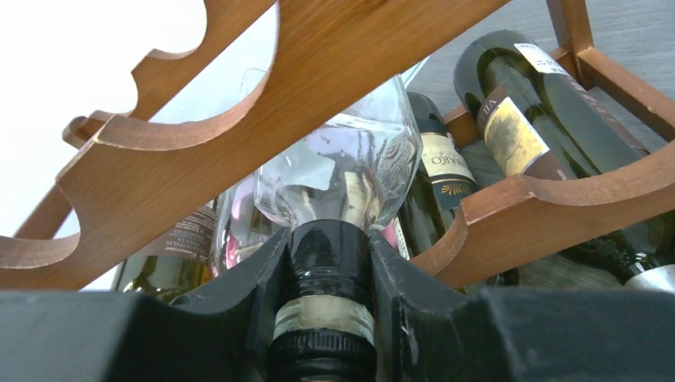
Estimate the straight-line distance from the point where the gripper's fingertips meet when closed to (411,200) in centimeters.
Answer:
12.9

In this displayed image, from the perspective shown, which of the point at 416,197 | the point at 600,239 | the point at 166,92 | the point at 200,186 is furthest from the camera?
the point at 166,92

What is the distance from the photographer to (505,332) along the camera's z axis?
0.035 metres

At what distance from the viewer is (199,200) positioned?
0.373ft

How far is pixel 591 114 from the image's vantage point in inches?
8.47

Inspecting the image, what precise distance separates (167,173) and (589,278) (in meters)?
0.239

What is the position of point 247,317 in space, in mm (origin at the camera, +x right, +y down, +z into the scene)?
(-19, 27, 75)

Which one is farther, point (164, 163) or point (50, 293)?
point (164, 163)

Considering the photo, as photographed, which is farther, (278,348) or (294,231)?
(294,231)

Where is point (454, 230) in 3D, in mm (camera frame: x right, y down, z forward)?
(51, 15, 146)

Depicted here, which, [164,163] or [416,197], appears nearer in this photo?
[164,163]

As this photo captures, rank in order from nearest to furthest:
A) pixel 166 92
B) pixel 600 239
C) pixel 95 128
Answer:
pixel 600 239
pixel 166 92
pixel 95 128

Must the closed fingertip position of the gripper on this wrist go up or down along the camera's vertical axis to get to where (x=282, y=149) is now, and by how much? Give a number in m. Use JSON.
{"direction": "up", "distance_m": 0.031}

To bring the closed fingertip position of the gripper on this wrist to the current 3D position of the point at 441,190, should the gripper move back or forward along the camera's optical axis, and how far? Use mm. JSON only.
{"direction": "forward", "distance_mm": 99}

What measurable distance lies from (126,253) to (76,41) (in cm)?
35.6

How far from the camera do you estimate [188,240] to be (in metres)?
0.260

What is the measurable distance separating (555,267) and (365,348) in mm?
195

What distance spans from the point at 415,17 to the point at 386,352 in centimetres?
8.2

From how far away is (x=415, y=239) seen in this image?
24.7 cm

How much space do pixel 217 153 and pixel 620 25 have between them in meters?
0.415

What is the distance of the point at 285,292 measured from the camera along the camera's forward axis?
0.101m

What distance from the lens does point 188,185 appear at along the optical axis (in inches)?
4.28

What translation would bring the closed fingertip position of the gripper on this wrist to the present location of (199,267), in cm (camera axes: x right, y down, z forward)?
(-9.8, 3.6, 10.9)

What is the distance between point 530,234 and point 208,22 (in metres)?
0.264

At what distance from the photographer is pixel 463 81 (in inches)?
12.16

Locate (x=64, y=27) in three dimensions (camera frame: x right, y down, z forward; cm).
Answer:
(-28.1, -17.6, 35.6)

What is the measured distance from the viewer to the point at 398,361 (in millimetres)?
74
